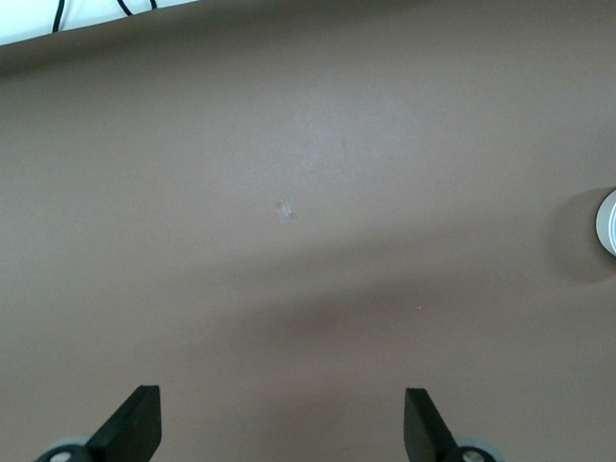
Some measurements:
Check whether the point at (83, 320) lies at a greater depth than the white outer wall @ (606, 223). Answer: yes
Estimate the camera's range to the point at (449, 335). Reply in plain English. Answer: That's 0.551m.
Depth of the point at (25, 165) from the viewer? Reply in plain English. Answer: Somewhere near 0.564m.
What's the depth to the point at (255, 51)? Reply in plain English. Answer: It's 0.533m away.
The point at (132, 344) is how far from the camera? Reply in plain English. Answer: Depth: 0.579m.
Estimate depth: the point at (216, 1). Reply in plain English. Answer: About 0.533m.
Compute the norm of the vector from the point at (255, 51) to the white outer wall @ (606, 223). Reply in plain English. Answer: About 0.488m, straight-line.
